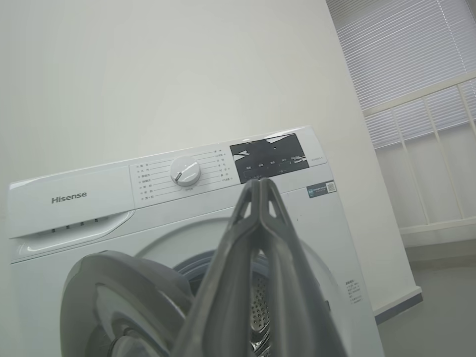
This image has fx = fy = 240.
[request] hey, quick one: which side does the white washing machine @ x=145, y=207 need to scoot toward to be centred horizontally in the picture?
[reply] right
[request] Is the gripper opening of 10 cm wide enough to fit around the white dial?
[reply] yes
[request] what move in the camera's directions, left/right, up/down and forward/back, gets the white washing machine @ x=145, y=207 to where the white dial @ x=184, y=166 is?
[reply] right 6.4 cm / up 7.3 cm / forward 2.4 cm
